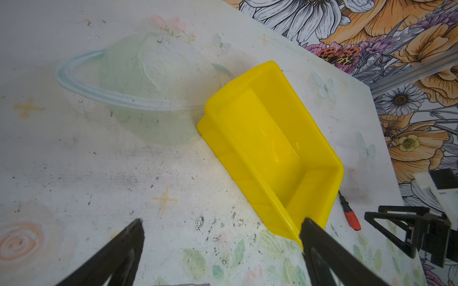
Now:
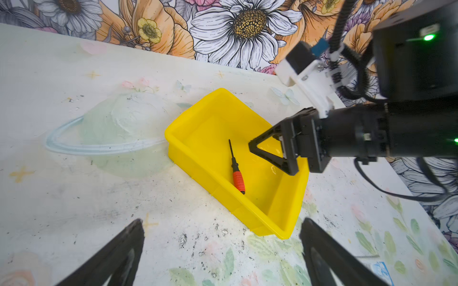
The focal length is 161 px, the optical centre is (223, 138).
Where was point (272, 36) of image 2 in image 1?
[339, 7]
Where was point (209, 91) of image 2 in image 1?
[249, 58]
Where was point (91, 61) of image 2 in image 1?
out of view
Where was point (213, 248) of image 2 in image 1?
[227, 236]
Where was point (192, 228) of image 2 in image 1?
[210, 212]
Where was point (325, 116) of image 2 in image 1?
moved
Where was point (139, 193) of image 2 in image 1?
[161, 163]
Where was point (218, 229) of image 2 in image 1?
[235, 218]
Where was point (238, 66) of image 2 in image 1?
[284, 34]
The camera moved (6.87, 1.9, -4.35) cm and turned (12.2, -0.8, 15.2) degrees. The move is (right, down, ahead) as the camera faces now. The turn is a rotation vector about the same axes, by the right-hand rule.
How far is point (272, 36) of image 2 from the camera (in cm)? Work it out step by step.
In image 1: (339, 7)
Lens distortion: small, but non-square pixels can throw off triangulation
Estimated depth: about 52.9 cm
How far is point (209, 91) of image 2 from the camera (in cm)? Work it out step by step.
In image 1: (249, 58)
Lens distortion: small, but non-square pixels can throw off triangulation
Estimated depth: about 45.4 cm
